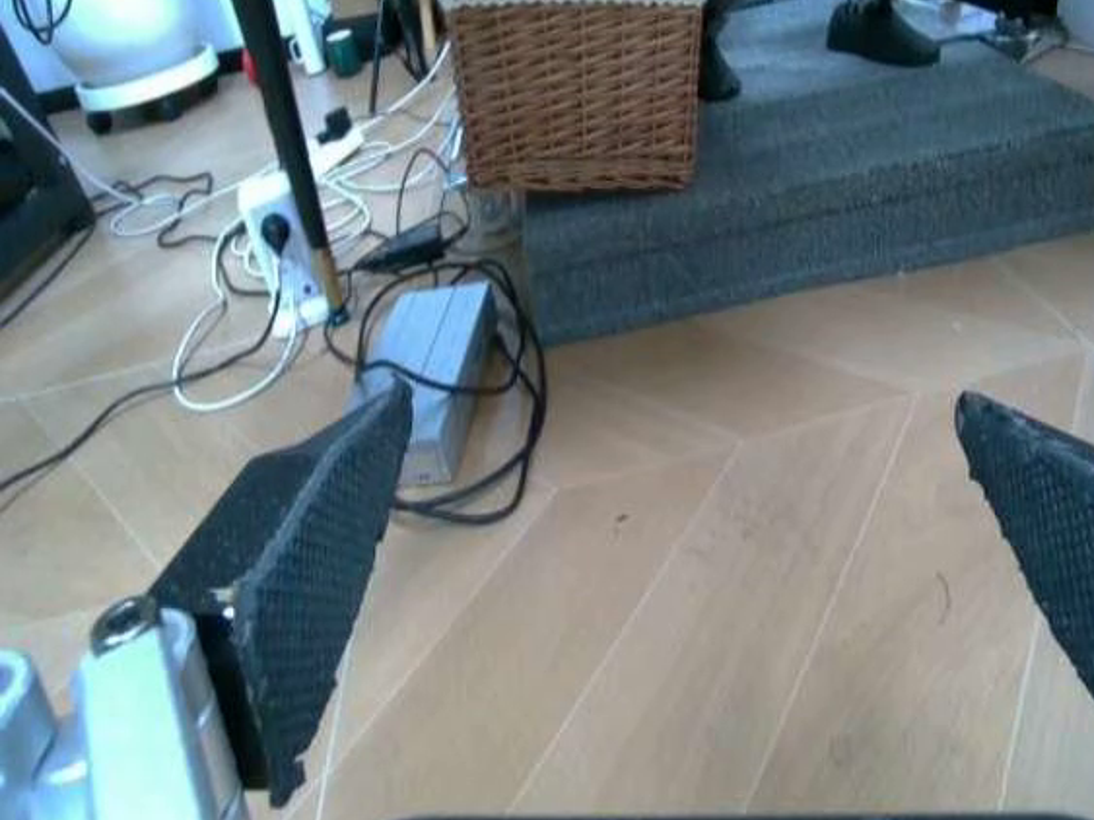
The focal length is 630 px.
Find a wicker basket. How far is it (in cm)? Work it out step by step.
Pixel: (574, 59)
Endpoints: (451, 59), (700, 59)
Size in the image = 700 - 451 = 249 px
True size ~ 29.5 cm
Depth = focal length * true size / size in the image = 630 * 29.5 / 249 = 74.6 cm
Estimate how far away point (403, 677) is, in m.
0.540
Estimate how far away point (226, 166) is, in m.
1.553
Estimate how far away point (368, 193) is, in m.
1.290
